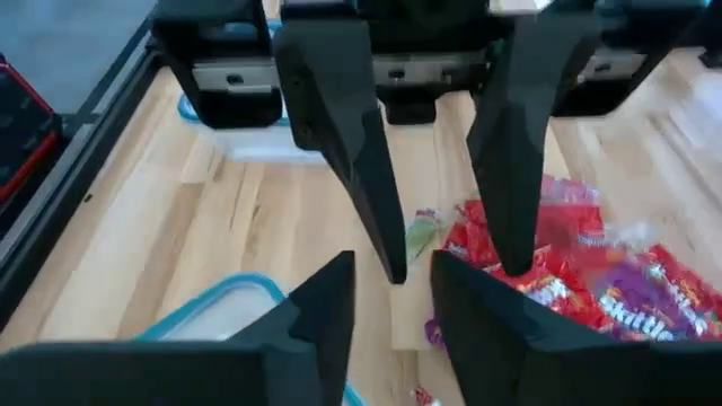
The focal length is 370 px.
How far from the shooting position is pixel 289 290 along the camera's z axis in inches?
12.77

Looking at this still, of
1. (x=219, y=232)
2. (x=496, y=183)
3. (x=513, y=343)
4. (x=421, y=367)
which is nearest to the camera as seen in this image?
(x=513, y=343)

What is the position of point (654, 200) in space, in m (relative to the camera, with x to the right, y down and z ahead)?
(0.293, -0.005, 0.364)

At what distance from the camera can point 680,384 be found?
0.036 m

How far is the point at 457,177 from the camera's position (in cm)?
39.4

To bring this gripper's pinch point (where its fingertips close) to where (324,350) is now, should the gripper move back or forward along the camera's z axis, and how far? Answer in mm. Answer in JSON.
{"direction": "back", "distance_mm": 51}

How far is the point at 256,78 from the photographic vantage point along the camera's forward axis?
0.484ft

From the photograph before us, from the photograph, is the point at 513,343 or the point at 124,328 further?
the point at 124,328

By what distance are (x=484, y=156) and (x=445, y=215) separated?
0.233 m

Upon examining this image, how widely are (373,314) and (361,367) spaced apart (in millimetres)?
44

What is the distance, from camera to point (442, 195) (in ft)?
1.247

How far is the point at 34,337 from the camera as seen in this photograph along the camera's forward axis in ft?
1.000

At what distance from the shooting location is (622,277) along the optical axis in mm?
295

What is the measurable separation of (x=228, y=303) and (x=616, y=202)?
386 mm

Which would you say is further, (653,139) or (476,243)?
(653,139)

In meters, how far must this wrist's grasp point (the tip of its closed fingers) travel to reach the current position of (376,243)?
0.010

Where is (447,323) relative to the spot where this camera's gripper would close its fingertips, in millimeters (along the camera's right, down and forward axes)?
(11, 10, -19)

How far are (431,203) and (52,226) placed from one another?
38.6cm

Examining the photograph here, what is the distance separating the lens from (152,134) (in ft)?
1.537

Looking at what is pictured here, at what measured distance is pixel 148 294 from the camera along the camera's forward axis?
0.326 m

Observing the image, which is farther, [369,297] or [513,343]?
[369,297]

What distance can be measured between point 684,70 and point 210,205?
0.642 m

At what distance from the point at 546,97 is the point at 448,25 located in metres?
0.047

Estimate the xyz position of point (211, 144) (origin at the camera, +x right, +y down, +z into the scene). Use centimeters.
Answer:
(-18.9, -7.4, 45.1)

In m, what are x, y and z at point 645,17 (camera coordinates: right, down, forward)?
(0.102, -0.068, 0.131)

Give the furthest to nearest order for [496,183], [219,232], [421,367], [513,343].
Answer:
[219,232], [421,367], [496,183], [513,343]

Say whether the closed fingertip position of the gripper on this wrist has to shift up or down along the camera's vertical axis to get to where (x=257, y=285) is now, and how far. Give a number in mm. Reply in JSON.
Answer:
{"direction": "down", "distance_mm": 53}
